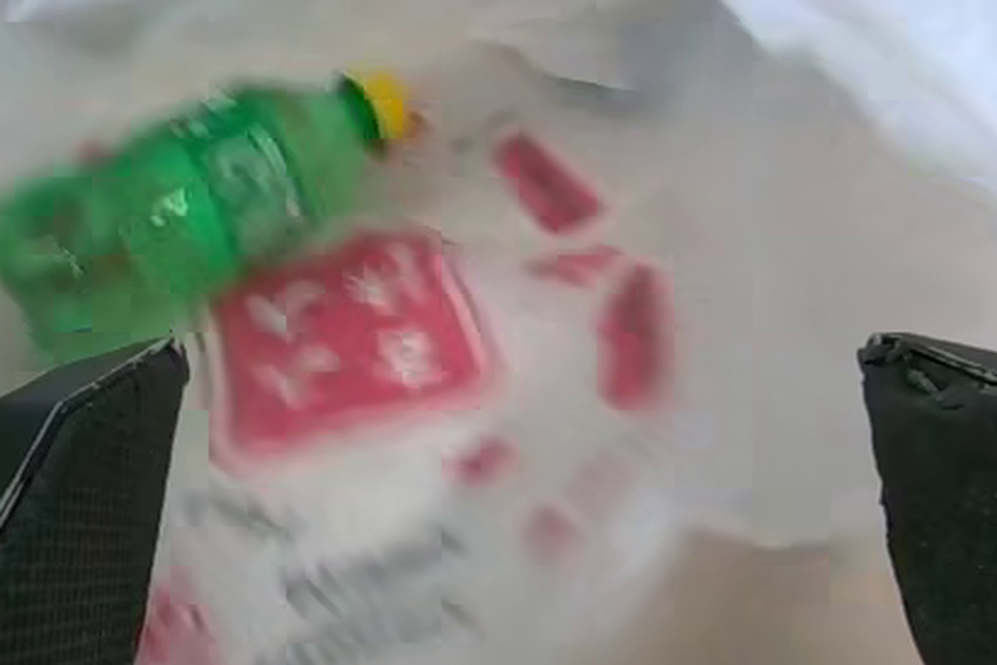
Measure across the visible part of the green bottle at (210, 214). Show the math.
True span ≈ 4.9 cm
Edges: (166, 119), (239, 277)
Span in the image = √((239 - 166)² + (277 - 119)²) = 174 px
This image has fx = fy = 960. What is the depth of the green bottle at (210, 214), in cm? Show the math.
Depth = focal length × true span / span in the image = 960 × 4.9 / 174 = 27.0 cm
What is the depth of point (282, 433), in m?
0.275
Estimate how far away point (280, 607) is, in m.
0.243
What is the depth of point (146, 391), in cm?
9.2
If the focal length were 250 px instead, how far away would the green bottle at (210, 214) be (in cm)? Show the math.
Depth = focal length × true span / span in the image = 250 × 4.9 / 174 = 7.0 cm
